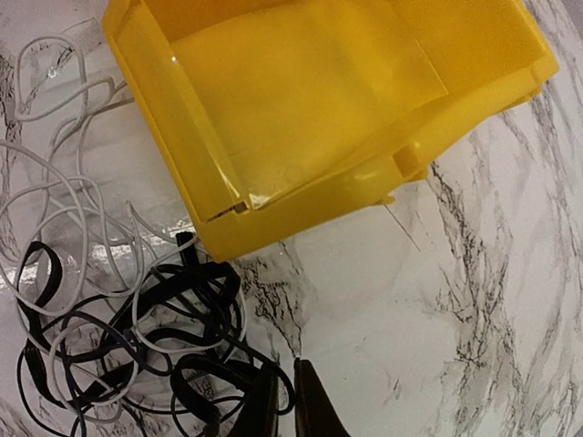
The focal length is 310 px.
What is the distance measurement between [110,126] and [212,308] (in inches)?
3.95

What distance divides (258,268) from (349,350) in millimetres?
65

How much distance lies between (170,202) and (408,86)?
0.480 ft

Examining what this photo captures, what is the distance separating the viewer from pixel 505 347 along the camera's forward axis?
0.573 feet

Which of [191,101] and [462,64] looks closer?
[191,101]

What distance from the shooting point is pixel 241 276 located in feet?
0.47

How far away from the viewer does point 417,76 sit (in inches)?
6.56

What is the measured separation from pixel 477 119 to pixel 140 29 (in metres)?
0.12

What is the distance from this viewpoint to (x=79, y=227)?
0.13m

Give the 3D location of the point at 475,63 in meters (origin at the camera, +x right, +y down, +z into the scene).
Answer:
(0.108, -0.086, 0.140)

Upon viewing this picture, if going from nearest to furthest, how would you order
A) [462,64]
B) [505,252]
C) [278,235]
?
1. [278,235]
2. [462,64]
3. [505,252]

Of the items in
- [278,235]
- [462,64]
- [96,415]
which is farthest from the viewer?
[462,64]

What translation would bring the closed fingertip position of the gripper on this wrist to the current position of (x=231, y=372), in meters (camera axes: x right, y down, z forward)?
(-0.023, 0.014, 0.026)

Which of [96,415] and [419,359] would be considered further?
[419,359]

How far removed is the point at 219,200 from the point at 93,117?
3.55 inches

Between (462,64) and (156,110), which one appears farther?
(462,64)

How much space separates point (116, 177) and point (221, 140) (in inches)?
2.11

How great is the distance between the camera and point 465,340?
6.56 inches

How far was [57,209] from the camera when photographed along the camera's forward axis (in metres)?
0.13

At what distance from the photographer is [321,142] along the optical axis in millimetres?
152

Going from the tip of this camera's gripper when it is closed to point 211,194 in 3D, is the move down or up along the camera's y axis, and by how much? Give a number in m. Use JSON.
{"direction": "up", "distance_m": 0.059}

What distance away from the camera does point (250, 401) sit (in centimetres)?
6.9

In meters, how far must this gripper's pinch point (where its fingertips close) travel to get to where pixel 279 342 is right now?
0.05

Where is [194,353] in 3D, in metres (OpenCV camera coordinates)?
(-0.038, 0.059, 0.123)

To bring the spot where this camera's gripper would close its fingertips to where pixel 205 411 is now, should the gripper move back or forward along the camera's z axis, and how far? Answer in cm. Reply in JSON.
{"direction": "forward", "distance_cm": 2.2}

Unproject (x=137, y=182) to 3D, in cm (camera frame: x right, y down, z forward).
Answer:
(-6.8, -1.6, 13.5)

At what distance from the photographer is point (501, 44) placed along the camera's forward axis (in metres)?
0.12
